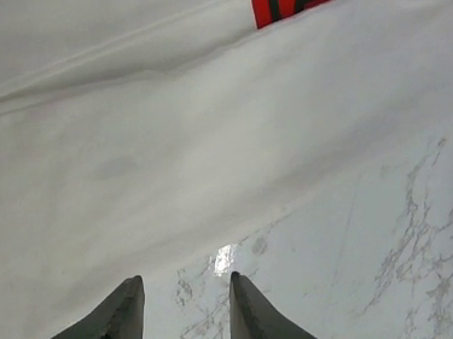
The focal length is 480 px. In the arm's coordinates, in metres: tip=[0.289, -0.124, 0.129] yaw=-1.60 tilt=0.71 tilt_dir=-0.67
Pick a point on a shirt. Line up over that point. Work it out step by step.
Shirt: at (98, 118)
Going straight down, the gripper lands at: (80, 198)
Error right in the image ≈ 0.011 m
Error up in the image ≈ 0.041 m
Image right, in the arm's axes = (cos(yaw), sin(yaw)) = (cos(-1.60), sin(-1.60)) = (-0.029, -1.000)
Image up, in the arm's axes = (-sin(yaw), cos(yaw)) = (1.000, -0.029)
Move = error right × image right + error up × image up = 0.011 × (-0.029, -1.000) + 0.041 × (1.000, -0.029) = (0.041, -0.012) m
New position = tip + move = (0.289, -0.124) + (0.041, -0.012) = (0.330, -0.136) m
Length of the move = √(0.041² + (-0.012)²) = 0.043 m
Lined up to begin with (within 0.02 m)? 0.043 ≥ 0.02, so no
